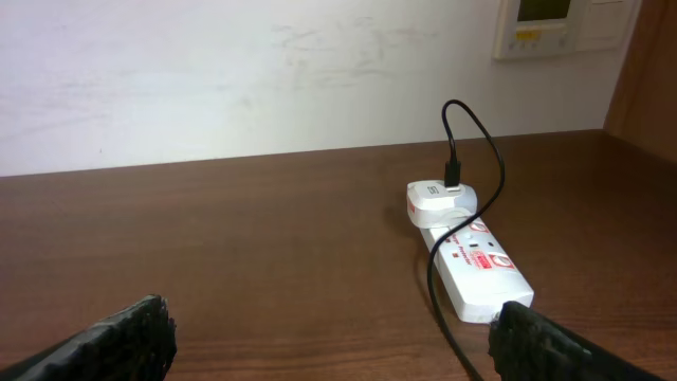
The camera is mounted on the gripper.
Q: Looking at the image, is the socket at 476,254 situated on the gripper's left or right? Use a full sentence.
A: For alignment with the socket at 476,254, the direction of travel is right.
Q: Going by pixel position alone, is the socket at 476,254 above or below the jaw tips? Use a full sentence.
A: In the image, the socket at 476,254 is above the jaw tips.
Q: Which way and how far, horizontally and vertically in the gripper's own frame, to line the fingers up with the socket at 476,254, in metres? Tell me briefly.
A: It's 0.132 metres right and 0.119 metres down.
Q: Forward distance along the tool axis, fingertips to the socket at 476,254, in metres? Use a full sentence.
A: For the fingertips to be even with the socket at 476,254, the arm must advance 0.198 metres.
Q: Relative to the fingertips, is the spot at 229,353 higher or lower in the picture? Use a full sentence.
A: In the picture, the spot at 229,353 appears lower than the fingertips.
